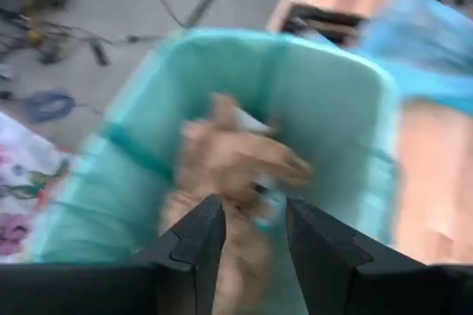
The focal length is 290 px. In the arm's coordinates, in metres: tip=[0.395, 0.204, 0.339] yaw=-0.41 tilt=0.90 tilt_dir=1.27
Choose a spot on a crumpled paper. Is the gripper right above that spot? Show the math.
Crumpled paper: at (239, 166)
Where the gripper would land: (274, 297)
Offset right in the image ~ -0.021 m
Offset up in the image ~ 0.083 m
Image right, in the arm's axes = (cos(yaw), sin(yaw)) = (cos(-0.41), sin(-0.41)) = (0.917, -0.399)
Image up, in the arm's axes = (-sin(yaw), cos(yaw)) = (0.399, 0.917)
Move = offset right * image right + offset up * image up = -0.021 * (0.917, -0.399) + 0.083 * (0.399, 0.917) = (0.014, 0.084) m
Goal = tip + move = (0.395, 0.204) + (0.014, 0.084) = (0.409, 0.288) m
Distance to move = sqrt(0.014**2 + 0.084**2) = 0.085 m
Lined up (within 0.02 m)? 0.085 >= 0.02, so no
